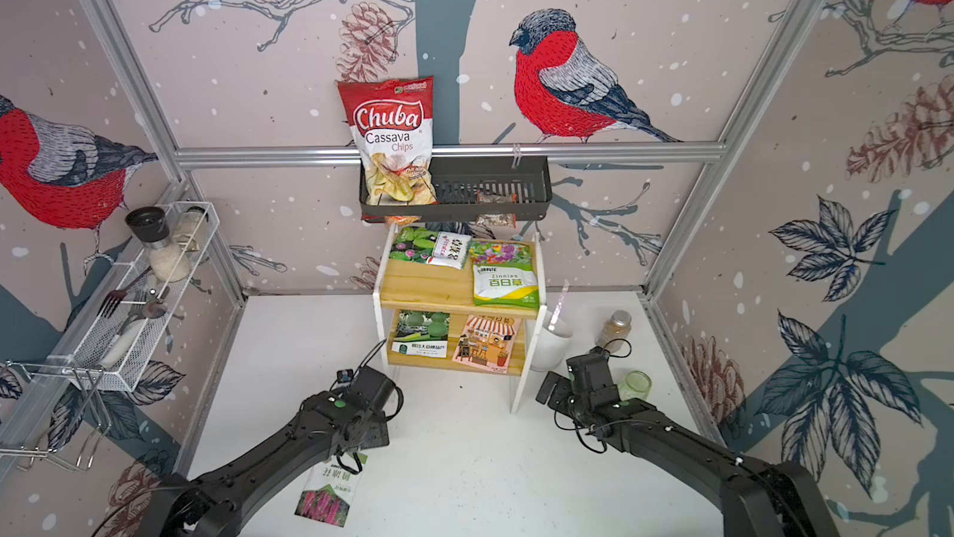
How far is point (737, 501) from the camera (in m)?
0.44
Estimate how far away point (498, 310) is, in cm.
74.7
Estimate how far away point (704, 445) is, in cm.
53.1
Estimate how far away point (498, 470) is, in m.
0.90
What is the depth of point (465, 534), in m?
0.82
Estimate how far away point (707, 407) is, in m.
1.05
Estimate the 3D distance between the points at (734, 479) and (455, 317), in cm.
59.1
